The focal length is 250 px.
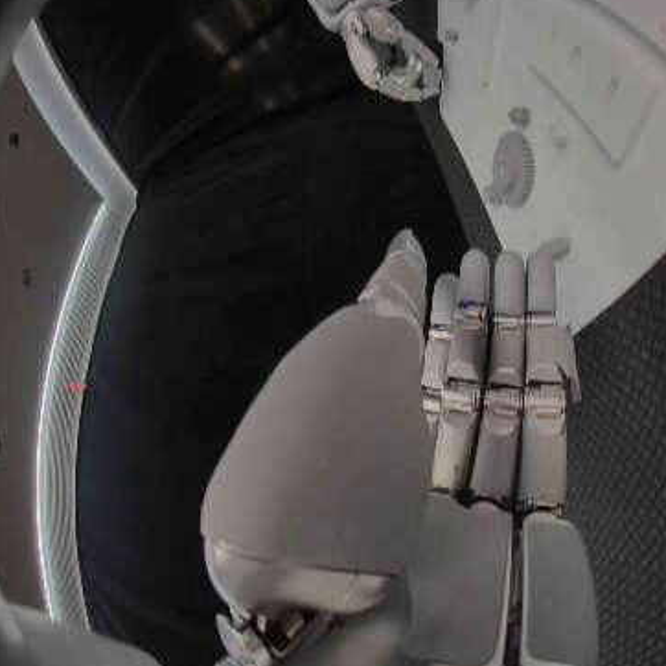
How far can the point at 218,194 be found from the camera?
115.9 centimetres

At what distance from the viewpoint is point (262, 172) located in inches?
43.48

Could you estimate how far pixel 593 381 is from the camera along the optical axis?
0.133 metres

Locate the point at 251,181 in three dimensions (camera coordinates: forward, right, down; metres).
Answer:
(1.106, -0.405, -0.571)

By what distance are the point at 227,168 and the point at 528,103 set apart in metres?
1.423

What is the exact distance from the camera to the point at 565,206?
0.424ft

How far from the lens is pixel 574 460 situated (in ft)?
0.500

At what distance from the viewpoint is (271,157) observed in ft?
3.691

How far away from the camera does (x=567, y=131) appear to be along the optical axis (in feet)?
0.319

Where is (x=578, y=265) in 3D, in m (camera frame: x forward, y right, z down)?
(0.129, 0.185, -0.045)

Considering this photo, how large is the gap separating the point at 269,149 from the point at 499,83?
1.231 metres

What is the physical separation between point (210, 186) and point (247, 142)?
281 mm

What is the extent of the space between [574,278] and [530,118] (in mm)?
117

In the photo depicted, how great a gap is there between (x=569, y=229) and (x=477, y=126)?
0.573ft

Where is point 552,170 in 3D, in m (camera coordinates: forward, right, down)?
(0.133, 0.168, -0.109)

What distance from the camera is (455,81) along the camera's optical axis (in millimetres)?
253

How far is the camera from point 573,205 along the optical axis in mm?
120
